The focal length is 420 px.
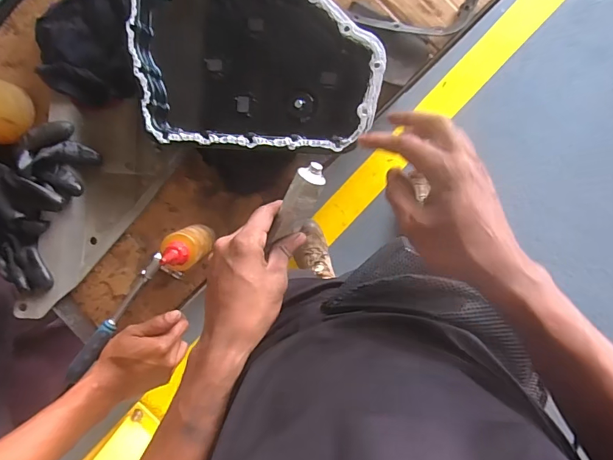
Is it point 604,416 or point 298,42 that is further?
point 298,42

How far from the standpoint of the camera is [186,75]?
1.754 ft

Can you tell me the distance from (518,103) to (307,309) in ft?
4.39

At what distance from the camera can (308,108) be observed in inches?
21.12

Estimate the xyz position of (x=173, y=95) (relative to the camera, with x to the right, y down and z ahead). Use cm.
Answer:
(-17.5, -17.7, 53.3)

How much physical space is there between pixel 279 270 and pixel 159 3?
0.39 meters

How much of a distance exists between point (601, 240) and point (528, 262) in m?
1.62

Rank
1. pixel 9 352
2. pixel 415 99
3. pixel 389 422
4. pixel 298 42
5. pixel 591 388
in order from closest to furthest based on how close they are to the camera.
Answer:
1. pixel 389 422
2. pixel 591 388
3. pixel 298 42
4. pixel 9 352
5. pixel 415 99

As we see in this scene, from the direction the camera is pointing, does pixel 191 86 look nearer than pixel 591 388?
No

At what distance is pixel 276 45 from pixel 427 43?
19.2 centimetres

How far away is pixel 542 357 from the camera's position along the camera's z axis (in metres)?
0.34

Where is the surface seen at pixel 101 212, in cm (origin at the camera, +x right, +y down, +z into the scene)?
(-28.3, -2.3, 56.3)

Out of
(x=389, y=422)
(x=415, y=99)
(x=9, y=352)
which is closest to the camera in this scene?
(x=389, y=422)

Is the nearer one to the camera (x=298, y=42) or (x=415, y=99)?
(x=298, y=42)

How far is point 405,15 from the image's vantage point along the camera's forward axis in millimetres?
532

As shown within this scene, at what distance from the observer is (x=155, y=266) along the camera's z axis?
55.1cm

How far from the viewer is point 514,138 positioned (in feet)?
4.92

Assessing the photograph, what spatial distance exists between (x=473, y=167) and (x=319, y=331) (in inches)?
7.64

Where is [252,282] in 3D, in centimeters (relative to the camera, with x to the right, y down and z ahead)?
(-4.9, 4.6, 37.7)

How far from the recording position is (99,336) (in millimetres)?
525

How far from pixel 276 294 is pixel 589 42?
1.50 metres

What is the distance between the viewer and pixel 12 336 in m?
0.63

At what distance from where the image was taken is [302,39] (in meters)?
0.53
